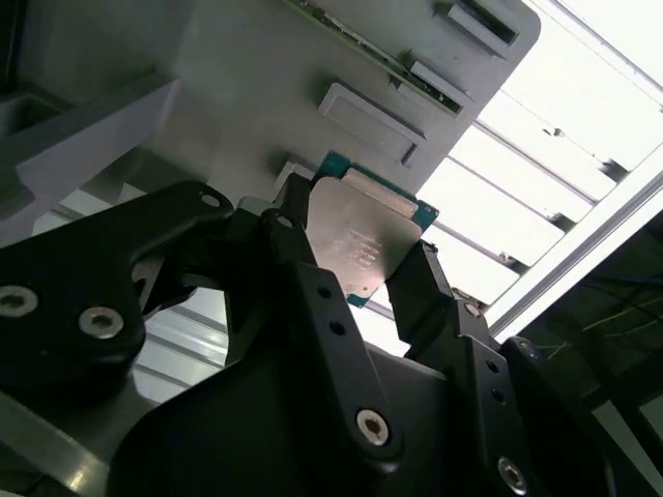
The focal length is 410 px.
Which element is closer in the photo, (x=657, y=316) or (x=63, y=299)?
(x=63, y=299)

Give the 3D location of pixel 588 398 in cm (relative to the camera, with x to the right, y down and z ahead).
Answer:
(98.8, 57.9, 154.6)

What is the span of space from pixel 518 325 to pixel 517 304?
1.9cm

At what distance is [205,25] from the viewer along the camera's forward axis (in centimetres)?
19.6

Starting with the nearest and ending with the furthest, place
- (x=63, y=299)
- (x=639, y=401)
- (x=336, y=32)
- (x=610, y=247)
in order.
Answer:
1. (x=63, y=299)
2. (x=336, y=32)
3. (x=610, y=247)
4. (x=639, y=401)

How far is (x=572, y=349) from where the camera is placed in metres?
1.397

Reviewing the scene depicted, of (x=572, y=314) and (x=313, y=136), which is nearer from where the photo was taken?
(x=313, y=136)

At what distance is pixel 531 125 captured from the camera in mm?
224

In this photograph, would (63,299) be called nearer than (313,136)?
Yes

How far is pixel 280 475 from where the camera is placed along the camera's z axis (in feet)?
0.189

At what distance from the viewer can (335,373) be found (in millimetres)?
66

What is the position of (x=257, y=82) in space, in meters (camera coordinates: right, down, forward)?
(-0.037, -0.084, 0.209)

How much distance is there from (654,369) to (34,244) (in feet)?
5.832

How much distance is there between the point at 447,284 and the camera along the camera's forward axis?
0.133m

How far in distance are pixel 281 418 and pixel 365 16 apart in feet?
0.615

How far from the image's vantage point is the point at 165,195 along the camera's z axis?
97 millimetres

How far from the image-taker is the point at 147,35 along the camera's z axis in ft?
0.652

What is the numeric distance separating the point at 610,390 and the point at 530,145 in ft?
4.378

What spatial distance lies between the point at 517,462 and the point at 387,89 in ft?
0.600

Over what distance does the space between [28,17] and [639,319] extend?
1.653m

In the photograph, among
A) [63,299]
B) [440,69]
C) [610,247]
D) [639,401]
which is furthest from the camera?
[639,401]

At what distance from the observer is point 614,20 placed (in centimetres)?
19.6

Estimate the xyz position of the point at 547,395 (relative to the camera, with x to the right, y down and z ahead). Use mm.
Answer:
(52, 35, 96)
